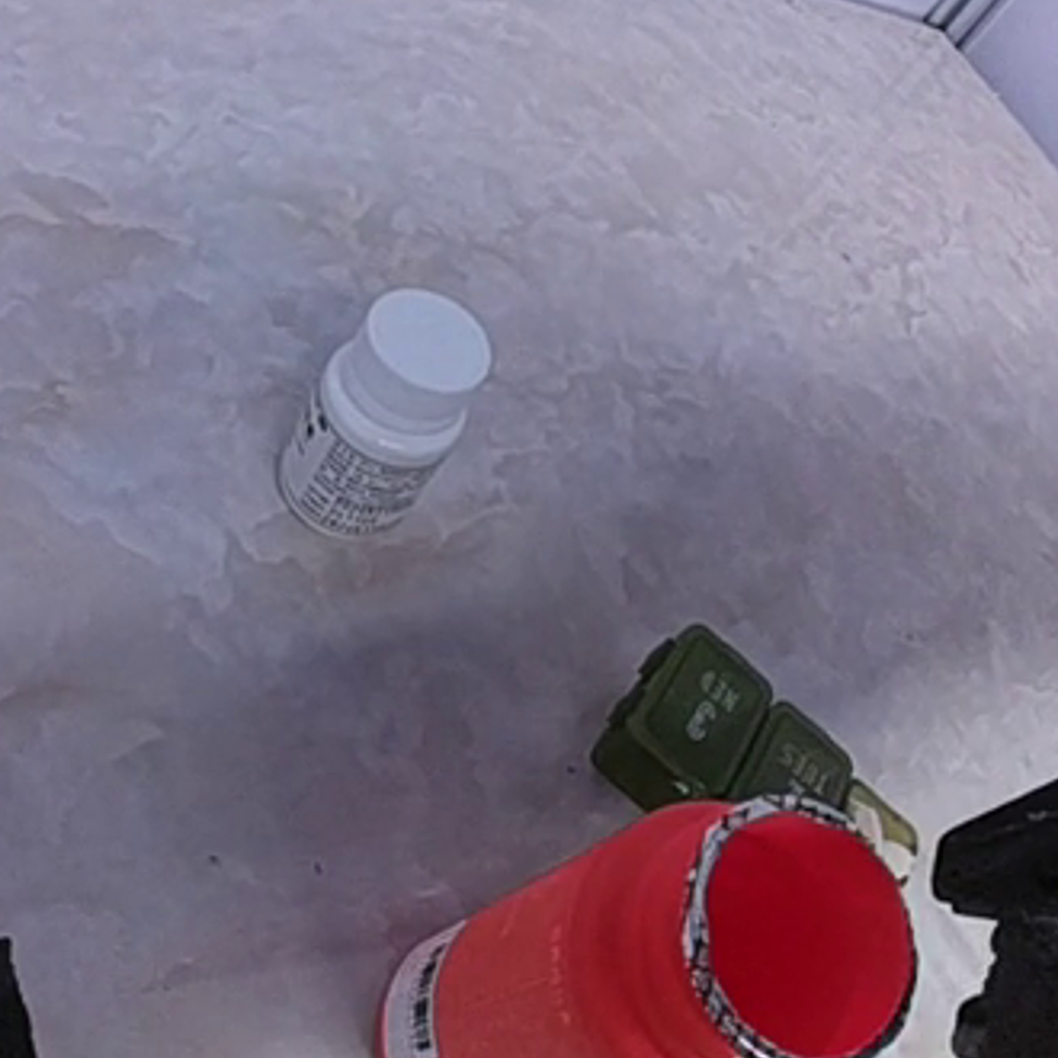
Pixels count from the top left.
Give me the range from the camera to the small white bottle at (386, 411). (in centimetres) 23.8
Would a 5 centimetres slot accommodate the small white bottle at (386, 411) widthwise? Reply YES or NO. YES
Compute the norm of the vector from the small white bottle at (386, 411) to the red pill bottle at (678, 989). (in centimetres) 13.8
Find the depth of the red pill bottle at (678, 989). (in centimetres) 13.3
